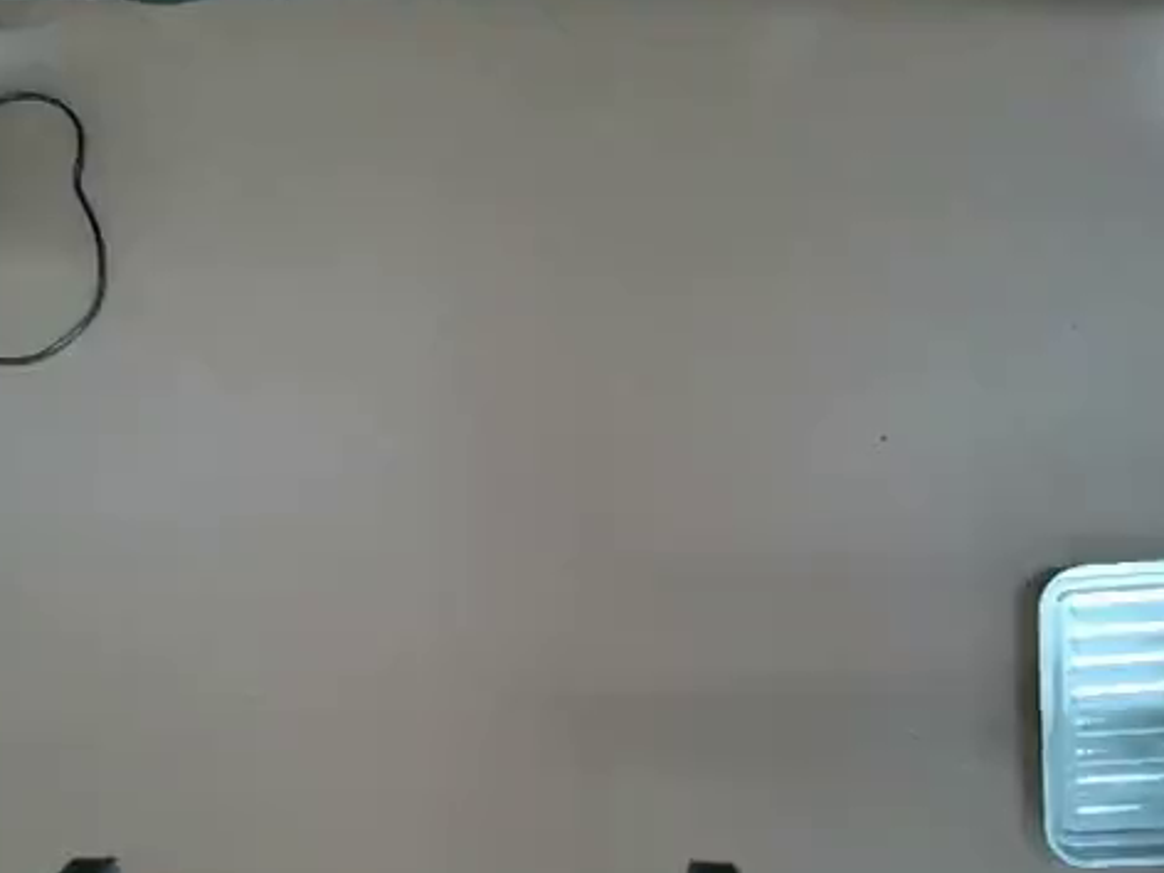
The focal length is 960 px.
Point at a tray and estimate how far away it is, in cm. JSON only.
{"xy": [1123, 775], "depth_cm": 62.7}
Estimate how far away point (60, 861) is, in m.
0.66
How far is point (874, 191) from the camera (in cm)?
61.6
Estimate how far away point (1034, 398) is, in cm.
62.0
